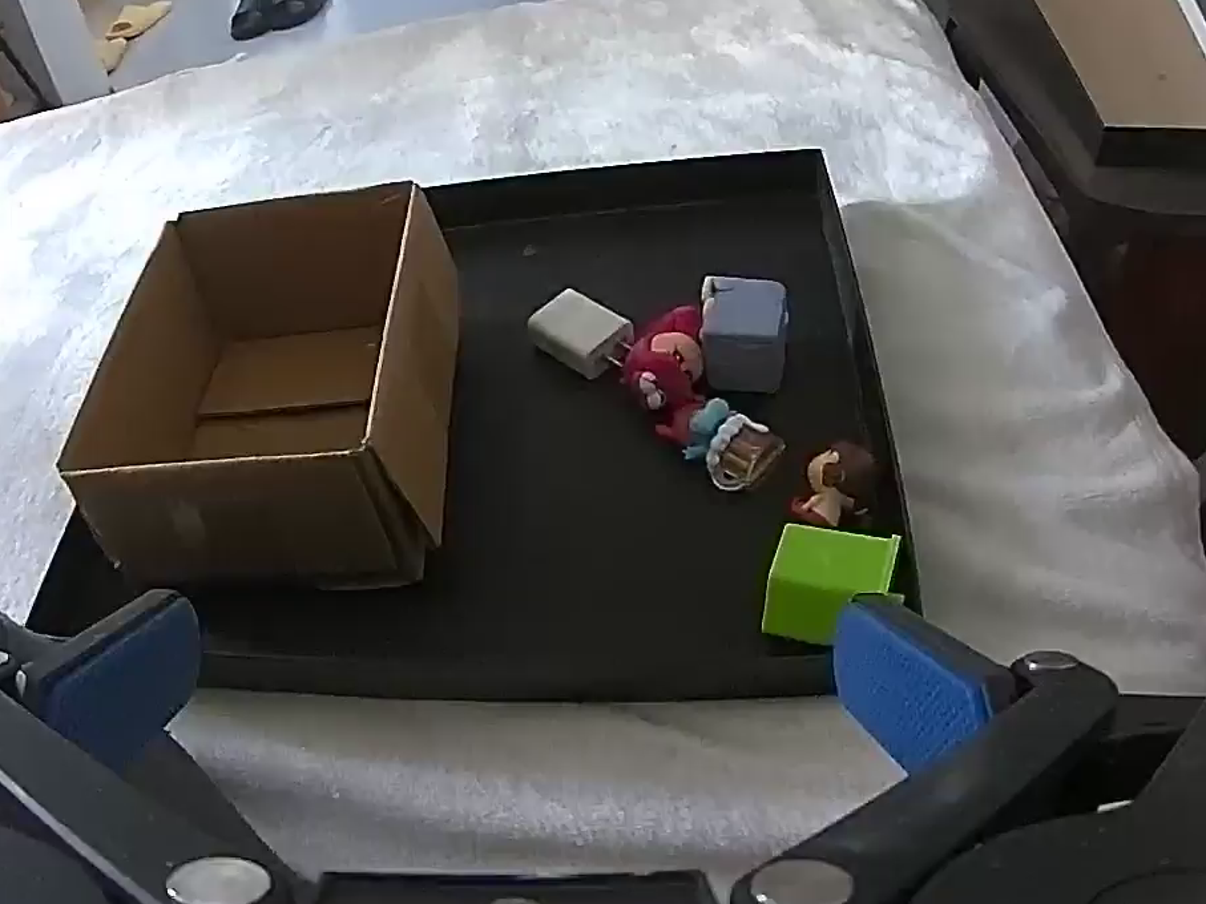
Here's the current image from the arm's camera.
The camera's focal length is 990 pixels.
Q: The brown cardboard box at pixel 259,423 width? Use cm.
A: 16.8
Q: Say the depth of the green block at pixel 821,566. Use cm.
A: 34.0
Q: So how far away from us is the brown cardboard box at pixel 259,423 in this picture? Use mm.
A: 503
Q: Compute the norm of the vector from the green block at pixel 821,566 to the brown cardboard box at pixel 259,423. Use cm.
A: 29.6
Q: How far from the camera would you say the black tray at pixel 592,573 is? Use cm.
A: 40.5
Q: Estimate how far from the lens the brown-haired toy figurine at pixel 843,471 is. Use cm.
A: 38.5
